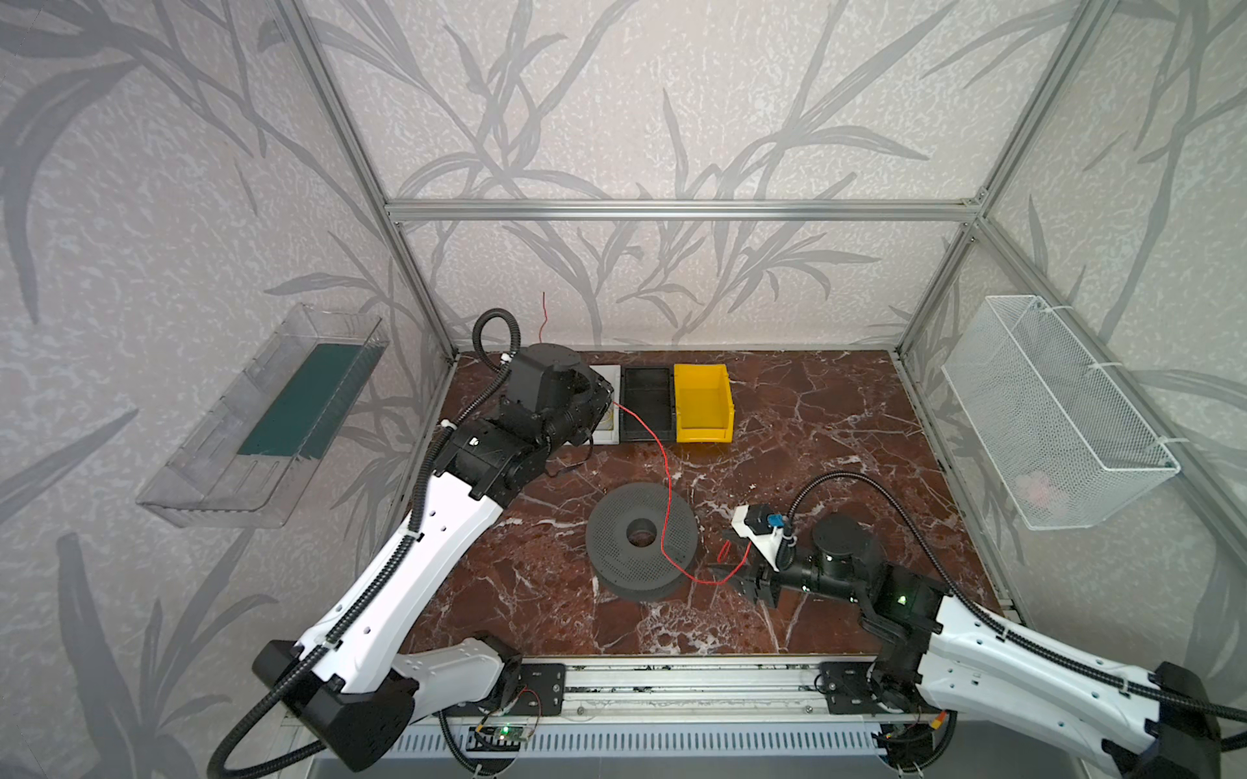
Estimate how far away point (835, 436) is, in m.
1.070
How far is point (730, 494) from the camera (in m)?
0.976
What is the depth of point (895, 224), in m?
1.023
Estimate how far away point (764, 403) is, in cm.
113.2
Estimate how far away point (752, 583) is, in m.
0.627
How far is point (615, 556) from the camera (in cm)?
82.6
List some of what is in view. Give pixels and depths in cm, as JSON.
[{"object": "yellow plastic bin", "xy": [701, 393], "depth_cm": 114.0}]
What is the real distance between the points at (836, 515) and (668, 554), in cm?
34.6
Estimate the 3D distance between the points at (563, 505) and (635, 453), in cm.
18.8
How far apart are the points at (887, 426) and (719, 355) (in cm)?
42.8
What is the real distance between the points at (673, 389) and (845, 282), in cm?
49.0
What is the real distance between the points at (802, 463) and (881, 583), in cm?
43.4
